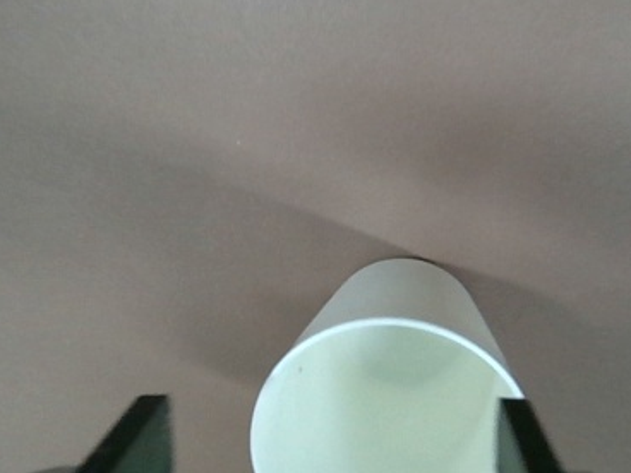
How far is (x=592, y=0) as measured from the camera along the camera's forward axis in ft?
0.705

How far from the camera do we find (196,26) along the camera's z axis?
23.7cm

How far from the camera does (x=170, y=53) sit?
9.48 inches

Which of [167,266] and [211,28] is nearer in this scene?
[211,28]

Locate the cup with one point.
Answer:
(378, 432)

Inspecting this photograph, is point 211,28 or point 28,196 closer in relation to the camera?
point 211,28

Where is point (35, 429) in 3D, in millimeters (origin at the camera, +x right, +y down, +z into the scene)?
(-117, 81, 296)

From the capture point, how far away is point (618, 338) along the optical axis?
0.249m

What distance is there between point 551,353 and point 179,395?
0.151 meters

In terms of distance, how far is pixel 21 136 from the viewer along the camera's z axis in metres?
0.258

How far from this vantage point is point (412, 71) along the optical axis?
23.1 centimetres

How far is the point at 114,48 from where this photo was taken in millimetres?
243

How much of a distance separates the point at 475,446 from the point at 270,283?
0.319 feet

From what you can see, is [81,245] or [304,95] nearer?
[304,95]

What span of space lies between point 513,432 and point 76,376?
8.04 inches

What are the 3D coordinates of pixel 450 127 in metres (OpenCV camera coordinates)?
(0.049, -0.039, 0.235)

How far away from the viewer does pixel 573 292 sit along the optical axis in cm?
24.6

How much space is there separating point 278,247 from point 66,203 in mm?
84
